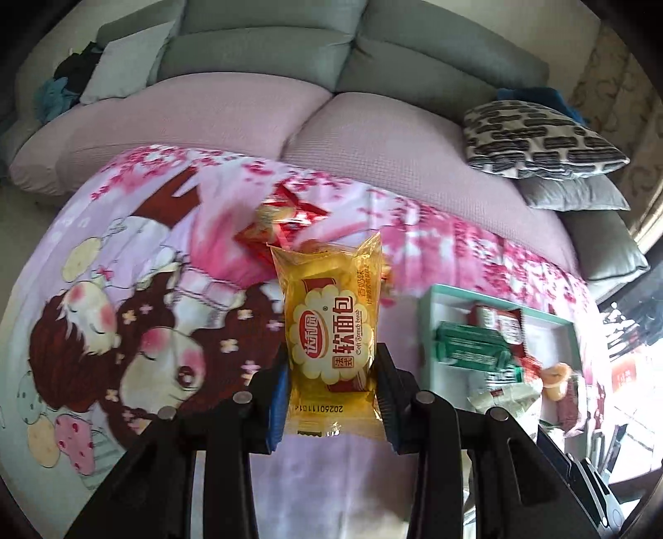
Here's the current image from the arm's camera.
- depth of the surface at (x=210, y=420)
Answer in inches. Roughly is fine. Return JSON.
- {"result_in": 3}
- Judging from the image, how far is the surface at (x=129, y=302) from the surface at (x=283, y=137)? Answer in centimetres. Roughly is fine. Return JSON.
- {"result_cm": 41}
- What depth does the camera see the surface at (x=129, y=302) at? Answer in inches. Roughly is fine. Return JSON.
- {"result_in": 7}
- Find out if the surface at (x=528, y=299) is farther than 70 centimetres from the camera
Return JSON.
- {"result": false}
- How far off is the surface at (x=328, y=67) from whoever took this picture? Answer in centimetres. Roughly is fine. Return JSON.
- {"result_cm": 63}
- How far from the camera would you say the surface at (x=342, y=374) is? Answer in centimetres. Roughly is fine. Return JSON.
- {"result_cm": 10}
